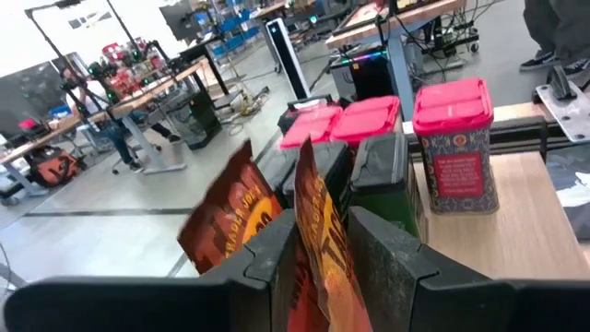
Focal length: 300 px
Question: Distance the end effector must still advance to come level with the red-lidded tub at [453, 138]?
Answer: about 8.9 cm

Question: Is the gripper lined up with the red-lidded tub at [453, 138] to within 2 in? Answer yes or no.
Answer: no

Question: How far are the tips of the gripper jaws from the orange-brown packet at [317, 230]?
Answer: about 0.6 cm

